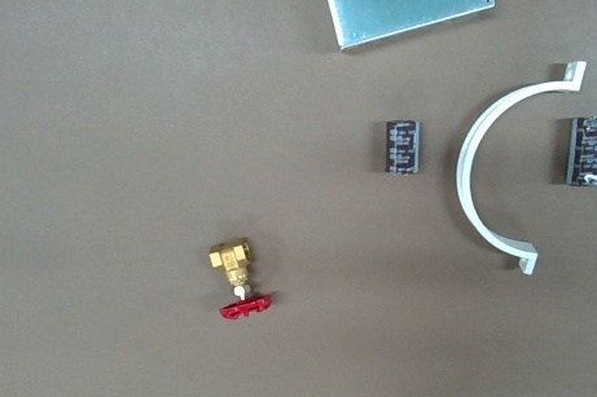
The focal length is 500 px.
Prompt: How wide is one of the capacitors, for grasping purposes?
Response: Something like 2.9 centimetres.

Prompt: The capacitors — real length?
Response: Looks like 4.7 centimetres.

